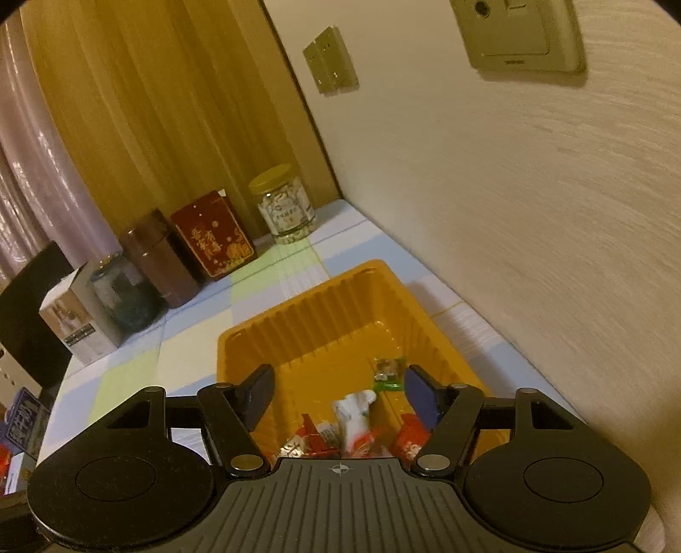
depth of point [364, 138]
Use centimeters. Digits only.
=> 40.2
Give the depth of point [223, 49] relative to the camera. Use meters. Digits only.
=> 0.460
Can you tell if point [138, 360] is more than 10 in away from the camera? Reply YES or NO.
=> YES
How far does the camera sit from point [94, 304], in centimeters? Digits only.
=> 54.0
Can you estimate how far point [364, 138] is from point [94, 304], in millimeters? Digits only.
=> 626
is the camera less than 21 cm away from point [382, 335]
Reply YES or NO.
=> NO
